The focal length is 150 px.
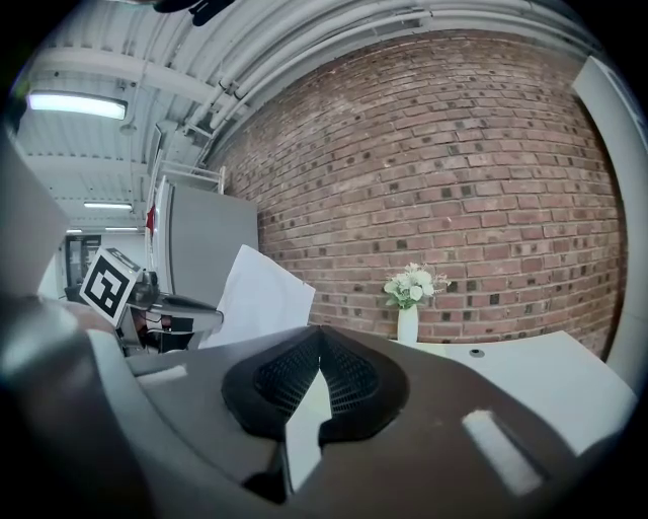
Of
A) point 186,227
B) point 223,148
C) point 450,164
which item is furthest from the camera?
point 223,148

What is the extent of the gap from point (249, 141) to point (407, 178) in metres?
1.331

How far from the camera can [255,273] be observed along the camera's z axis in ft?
0.846

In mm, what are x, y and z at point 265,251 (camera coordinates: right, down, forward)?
(-380, -22, 974)

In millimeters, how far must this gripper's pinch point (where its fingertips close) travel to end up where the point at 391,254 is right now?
556

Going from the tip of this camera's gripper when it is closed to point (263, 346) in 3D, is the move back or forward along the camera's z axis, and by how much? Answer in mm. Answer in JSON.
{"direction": "back", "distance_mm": 39}

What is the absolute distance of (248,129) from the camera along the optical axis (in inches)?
44.05

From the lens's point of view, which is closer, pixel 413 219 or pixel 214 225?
pixel 413 219

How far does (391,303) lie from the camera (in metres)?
0.453

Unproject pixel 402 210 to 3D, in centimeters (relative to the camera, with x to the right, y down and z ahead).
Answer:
(31.2, -17.7, 55.3)

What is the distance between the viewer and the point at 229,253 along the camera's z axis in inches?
29.04

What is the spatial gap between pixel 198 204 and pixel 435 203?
102.5cm

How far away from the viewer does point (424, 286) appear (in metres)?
0.403

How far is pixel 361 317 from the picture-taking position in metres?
0.656

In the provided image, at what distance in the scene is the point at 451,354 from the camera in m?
0.398

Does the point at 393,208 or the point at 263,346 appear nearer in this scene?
the point at 263,346

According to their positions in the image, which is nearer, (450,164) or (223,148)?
(450,164)

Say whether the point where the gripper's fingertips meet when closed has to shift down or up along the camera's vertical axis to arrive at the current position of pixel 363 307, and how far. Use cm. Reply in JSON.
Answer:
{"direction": "down", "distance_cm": 18.1}

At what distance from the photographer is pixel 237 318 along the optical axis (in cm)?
22.1

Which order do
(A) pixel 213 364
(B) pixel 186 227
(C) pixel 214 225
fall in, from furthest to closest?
(C) pixel 214 225 > (B) pixel 186 227 > (A) pixel 213 364

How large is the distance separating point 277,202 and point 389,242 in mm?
690

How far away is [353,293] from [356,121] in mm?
848

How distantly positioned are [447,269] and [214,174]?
1799 millimetres

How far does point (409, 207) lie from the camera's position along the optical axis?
1.767 feet

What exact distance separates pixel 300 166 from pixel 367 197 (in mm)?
449

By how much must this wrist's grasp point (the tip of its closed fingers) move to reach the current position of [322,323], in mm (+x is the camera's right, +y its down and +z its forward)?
(2, 308, 658)

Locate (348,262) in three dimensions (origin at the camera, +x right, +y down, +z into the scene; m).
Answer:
(0.114, 0.031, 0.680)
